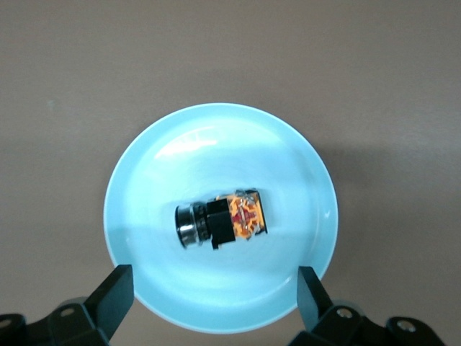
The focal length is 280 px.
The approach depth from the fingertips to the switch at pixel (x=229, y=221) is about 1.9 inches.
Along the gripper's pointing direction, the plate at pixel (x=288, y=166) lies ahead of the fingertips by 2.7 inches.
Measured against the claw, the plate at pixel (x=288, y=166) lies right.
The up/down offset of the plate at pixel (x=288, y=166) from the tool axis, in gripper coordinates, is 2.5 inches up.
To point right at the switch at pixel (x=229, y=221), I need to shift 0.3 inches to the right and 0.9 inches up.
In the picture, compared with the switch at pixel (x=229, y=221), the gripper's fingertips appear lower.
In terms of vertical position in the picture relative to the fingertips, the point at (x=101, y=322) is further down.
